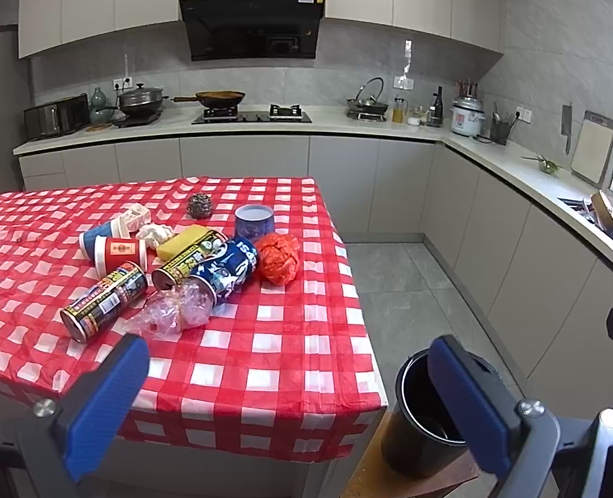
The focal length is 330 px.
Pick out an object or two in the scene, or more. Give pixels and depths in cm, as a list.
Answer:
- red checked table (274, 361): 35.7 cm
- blue can (223, 272): 41.1 cm
- blue tub (253, 221): 54.5 cm
- dark can (104, 302): 35.4 cm
- orange-red bag (276, 256): 47.5 cm
- red cup (120, 250): 43.4 cm

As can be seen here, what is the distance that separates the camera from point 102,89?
6.359 feet

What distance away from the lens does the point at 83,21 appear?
1.380 meters

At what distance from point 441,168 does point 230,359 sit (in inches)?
76.48

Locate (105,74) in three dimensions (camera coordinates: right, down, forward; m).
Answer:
(-1.474, -1.301, 1.881)

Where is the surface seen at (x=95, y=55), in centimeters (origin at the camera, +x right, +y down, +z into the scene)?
(-153.6, -144.1, 177.4)

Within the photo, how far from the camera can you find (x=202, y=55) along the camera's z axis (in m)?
1.882

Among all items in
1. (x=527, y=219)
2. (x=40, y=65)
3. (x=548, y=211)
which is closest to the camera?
(x=548, y=211)

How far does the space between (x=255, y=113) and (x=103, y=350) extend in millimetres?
1993

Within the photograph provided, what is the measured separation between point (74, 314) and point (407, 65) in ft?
8.312

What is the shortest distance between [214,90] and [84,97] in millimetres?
998

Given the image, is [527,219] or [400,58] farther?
[400,58]

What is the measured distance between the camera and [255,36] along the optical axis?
183.1cm

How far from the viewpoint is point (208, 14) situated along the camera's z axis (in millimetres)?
1590

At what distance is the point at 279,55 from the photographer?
1969mm

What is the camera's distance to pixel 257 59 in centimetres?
202.1

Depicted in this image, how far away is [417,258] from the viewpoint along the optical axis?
2155mm

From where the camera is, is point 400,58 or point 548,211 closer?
point 548,211
